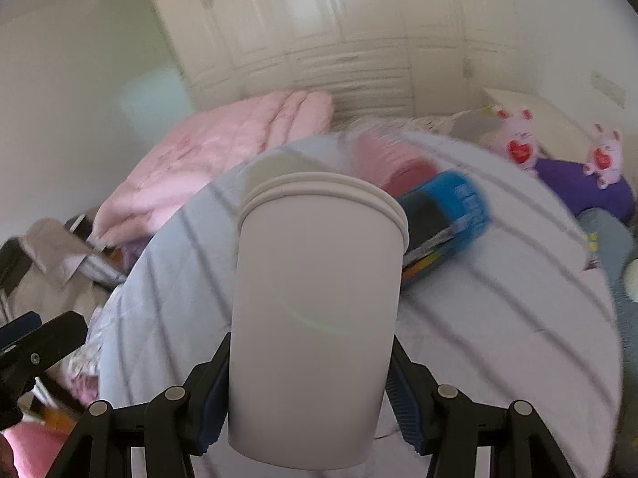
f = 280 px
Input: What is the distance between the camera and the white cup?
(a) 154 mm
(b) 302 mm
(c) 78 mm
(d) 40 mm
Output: c
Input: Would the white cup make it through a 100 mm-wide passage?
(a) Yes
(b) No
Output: a
